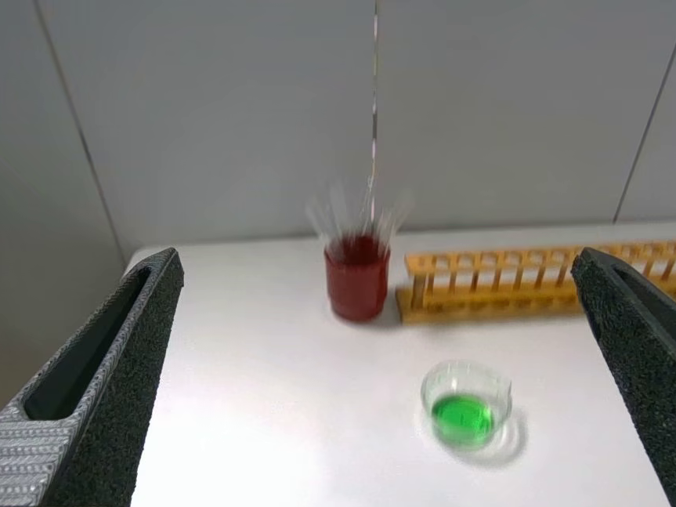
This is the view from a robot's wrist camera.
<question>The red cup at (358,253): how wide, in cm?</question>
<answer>7.2</answer>
